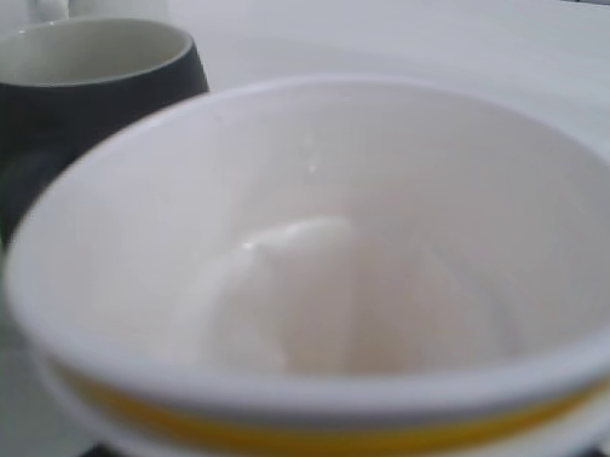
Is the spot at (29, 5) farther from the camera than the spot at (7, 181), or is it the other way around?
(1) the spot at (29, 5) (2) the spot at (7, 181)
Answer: 1
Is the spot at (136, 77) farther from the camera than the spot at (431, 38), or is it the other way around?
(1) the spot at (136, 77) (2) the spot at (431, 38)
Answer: 2
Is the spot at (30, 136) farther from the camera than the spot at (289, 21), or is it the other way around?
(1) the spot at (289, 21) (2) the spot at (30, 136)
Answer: 1
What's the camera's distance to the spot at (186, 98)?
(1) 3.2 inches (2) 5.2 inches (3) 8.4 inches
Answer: 3
